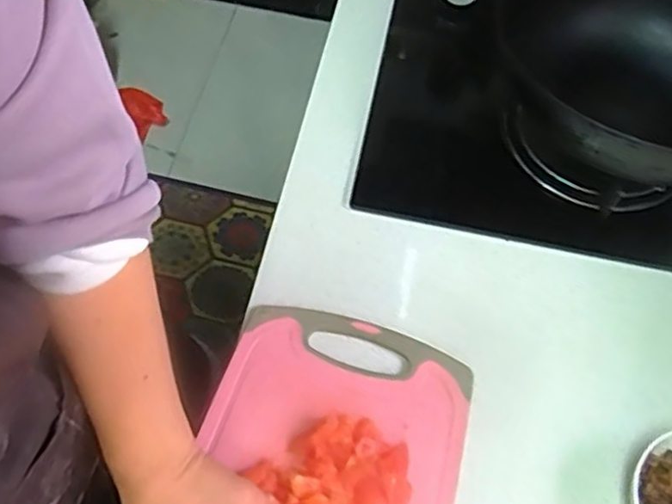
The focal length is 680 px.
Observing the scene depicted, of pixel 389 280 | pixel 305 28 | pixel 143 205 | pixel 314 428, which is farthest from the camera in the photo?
pixel 305 28

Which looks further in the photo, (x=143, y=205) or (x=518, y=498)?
(x=518, y=498)

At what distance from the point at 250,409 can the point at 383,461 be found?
4.46 inches

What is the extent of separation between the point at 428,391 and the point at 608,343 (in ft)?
0.544

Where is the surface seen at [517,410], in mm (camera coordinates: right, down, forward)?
(149, 129, 574)

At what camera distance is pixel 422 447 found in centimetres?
55.8

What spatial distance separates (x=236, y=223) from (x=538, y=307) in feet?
3.170

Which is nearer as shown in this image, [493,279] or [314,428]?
[314,428]

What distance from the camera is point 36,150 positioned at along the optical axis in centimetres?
30.8

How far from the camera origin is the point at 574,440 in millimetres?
563

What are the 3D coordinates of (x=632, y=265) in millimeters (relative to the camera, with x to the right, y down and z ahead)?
(279, 11, 648)

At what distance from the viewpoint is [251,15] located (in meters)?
1.795

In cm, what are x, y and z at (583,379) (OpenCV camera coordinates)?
(20.8, 10.6, 58.4)

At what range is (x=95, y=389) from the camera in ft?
1.343

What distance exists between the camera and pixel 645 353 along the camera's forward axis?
60.0cm

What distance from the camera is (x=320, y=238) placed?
2.138 feet

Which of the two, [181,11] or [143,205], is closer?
[143,205]

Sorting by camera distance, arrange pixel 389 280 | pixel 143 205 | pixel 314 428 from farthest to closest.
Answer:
pixel 389 280
pixel 314 428
pixel 143 205

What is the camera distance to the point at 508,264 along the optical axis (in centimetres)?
64.6

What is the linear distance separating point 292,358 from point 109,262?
253mm

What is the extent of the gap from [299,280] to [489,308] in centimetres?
17.4

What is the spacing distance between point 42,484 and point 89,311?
102mm

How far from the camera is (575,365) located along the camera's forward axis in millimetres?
591
